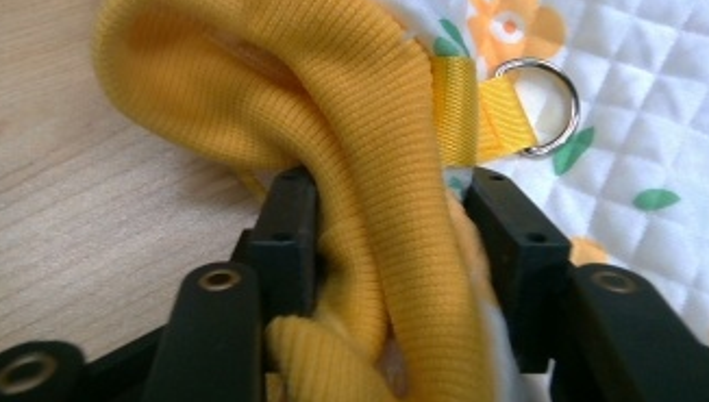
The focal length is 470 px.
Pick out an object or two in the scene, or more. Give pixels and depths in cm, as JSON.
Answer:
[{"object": "orange ribbed cuff", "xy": [316, 81], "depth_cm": 7.2}]

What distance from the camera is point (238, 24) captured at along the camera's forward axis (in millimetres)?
71

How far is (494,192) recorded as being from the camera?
8.4cm

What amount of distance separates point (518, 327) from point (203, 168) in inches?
3.05

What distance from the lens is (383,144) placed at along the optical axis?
7.1 centimetres

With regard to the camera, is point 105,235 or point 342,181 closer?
point 342,181

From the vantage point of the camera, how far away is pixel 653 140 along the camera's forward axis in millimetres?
107

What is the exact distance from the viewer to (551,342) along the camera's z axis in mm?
75

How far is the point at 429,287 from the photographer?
0.232ft

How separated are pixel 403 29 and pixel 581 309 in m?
0.05

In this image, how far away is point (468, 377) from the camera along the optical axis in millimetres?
68

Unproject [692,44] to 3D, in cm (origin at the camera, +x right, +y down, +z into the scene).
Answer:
(7.7, -3.6, 10.8)

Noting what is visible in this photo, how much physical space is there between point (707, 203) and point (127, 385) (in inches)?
4.49

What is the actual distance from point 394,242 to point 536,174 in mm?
56

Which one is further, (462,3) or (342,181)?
(462,3)

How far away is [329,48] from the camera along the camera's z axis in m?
0.07

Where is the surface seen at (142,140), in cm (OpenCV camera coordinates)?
(-5.1, -1.5, 11.2)

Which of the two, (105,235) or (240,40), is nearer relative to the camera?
(240,40)
